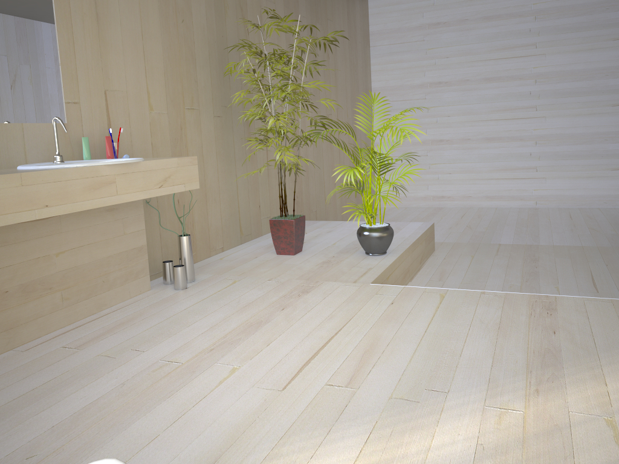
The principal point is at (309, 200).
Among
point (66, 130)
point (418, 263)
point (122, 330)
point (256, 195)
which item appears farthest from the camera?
point (256, 195)

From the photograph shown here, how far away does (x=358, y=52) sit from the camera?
7241 mm

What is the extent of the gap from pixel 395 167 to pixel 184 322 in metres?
5.71

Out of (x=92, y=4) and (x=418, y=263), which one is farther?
(x=418, y=263)

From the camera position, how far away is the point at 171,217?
3547mm

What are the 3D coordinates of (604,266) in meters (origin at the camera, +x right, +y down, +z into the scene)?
(2.26, 0.51, 4.09)

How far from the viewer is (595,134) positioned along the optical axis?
679 cm

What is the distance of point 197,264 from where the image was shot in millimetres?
3729

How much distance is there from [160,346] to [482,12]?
646 centimetres

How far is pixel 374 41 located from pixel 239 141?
4.11 meters

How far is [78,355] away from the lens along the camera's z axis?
7.26 ft

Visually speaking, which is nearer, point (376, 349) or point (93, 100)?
point (376, 349)

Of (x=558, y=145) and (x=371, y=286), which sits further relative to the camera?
(x=558, y=145)

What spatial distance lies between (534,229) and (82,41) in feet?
15.5

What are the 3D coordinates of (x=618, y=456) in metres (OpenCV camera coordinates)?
(0.78, 0.65, 1.36)

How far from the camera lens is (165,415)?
5.54 feet

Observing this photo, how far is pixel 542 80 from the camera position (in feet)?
22.8

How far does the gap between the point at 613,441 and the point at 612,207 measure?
6.22 m

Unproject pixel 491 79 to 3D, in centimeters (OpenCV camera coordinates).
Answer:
(244, -162, 717)

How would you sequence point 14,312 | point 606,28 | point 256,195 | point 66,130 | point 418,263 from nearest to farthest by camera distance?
1. point 14,312
2. point 66,130
3. point 418,263
4. point 256,195
5. point 606,28

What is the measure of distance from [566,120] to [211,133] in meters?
5.01

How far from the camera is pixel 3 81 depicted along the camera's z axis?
2433 millimetres

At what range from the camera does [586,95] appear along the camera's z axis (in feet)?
22.2
